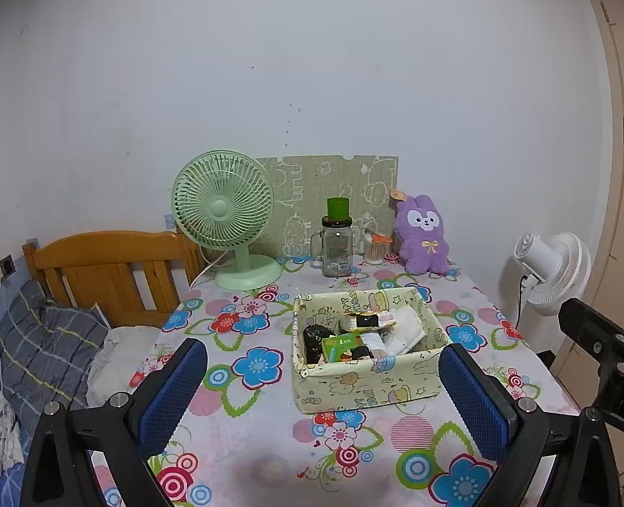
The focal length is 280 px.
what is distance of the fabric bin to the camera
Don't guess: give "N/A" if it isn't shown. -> 0.301m
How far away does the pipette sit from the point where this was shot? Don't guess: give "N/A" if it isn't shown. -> N/A
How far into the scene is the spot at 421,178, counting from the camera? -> 0.731m
